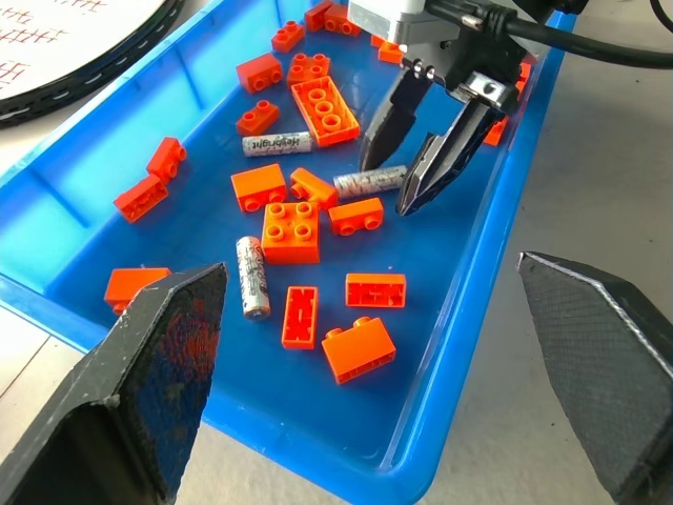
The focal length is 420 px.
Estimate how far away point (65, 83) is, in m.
0.30
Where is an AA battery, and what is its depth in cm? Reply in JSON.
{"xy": [281, 142], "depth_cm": 25.8}
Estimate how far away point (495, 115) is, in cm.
19.3
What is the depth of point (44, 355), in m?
0.21
